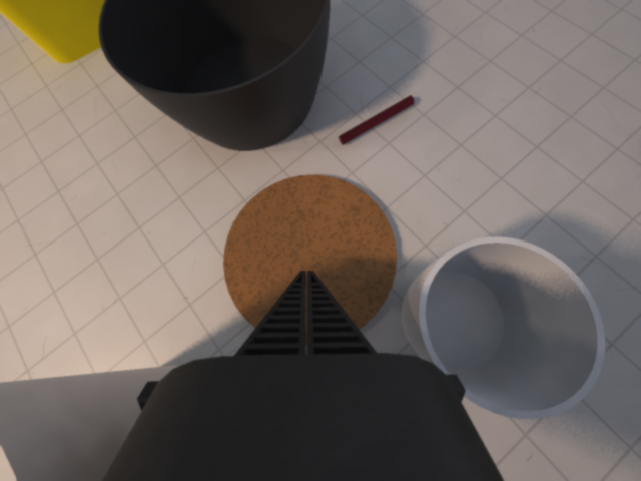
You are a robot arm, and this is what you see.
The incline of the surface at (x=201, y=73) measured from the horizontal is 1°.
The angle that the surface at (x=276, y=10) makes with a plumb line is 15°.
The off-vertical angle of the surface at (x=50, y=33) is 0°.
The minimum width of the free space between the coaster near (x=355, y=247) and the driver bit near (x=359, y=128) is 2.5 cm.
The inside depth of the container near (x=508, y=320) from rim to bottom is 4.8 cm.
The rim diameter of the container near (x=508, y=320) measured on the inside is 5.7 cm.
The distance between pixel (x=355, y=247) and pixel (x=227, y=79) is 15.1 cm.
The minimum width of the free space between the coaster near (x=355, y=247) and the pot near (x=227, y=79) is 2.6 cm.
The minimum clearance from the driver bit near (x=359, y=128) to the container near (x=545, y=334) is 9.4 cm.
